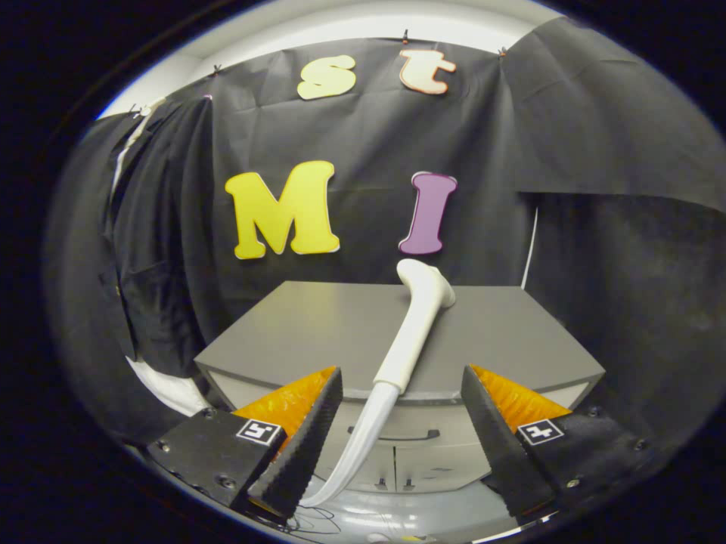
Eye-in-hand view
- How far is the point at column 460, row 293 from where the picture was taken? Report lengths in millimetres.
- 407 millimetres
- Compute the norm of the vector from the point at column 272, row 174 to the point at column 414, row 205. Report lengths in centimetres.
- 44.8 centimetres
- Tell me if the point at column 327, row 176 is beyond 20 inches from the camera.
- yes
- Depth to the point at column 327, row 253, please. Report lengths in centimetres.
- 74.1 centimetres
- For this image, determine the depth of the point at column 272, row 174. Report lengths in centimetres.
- 64.6 centimetres
